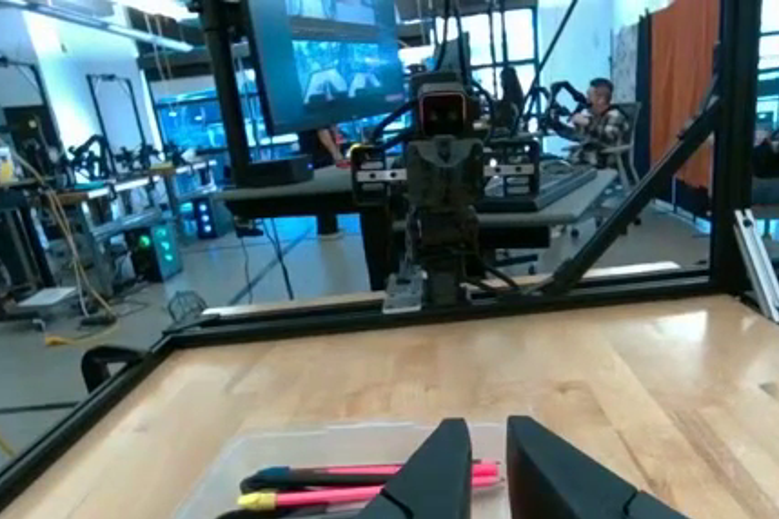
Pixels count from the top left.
fingertips to the pen located at (260, 499), forward component along the tool axis only? Reply in plain English. Answer: Roughly 235 mm.
how far is the pen located at (260, 499) off the gripper line vertically in the hand cam
Reply in plain English. Answer: Nudge it 184 mm down.
how much left or right till im lined up with the pen located at (260, 499)
Reply in plain English. Answer: Something like 123 mm left.
